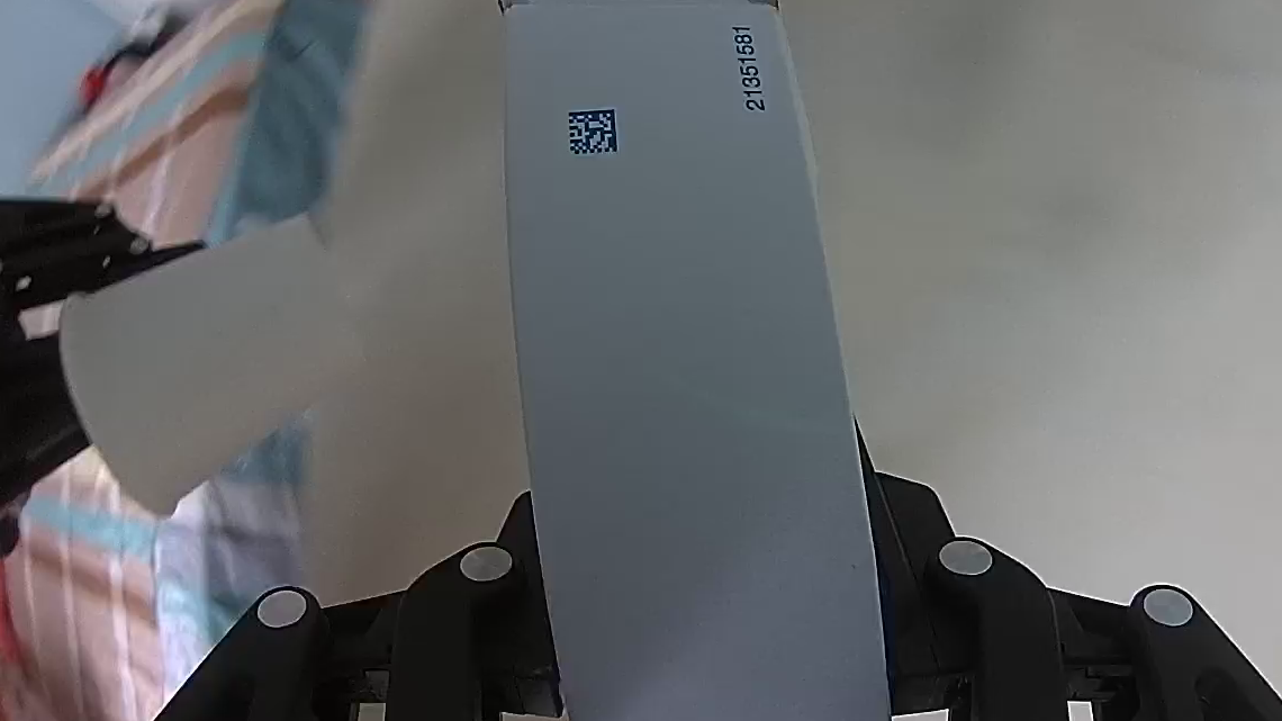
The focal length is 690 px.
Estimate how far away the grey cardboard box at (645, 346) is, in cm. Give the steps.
Physical size ≈ 4.0 cm
Edges: (516, 365), (835, 319)
Apparent size = √((835 − 516)² + (365 − 319)²) = 322 px
Distance from the camera = focal length × physical size / apparent size = 690 × 4.0 / 322 = 8.6 cm
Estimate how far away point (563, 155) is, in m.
0.09
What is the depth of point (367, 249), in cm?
28.1
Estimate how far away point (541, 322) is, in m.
0.08
